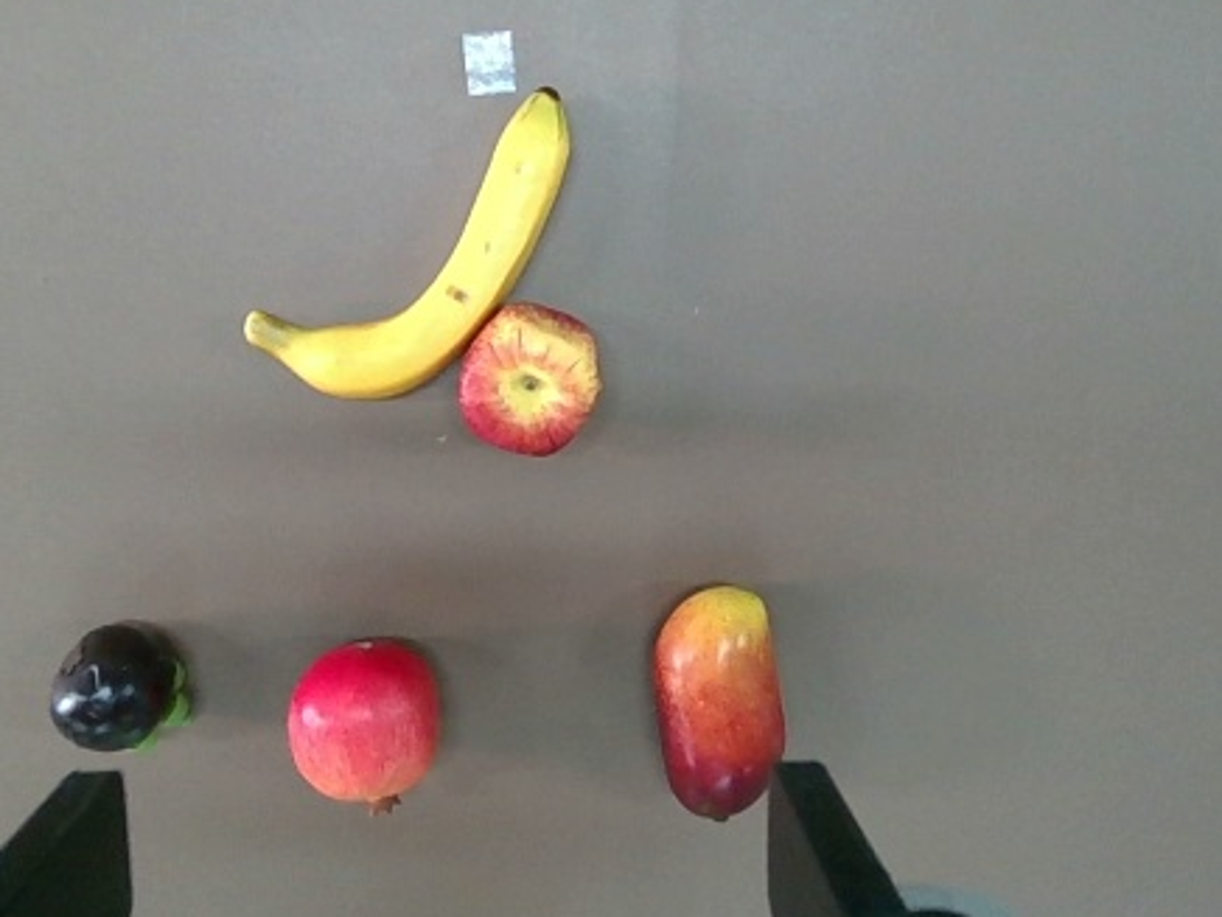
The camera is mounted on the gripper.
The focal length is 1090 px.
Is the breadth of the red apple at <531, 382> smaller than 2.6 cm? Write 1 for yes and 0 for no.
Answer: 0
The banana at <376, 360> from the red apple at <531, 382>, distance (centimetres)?
Answer: 8.0 cm
Find the distance between the red apple at <531, 382> and the camera. [centimetres]
Answer: 49.8 cm
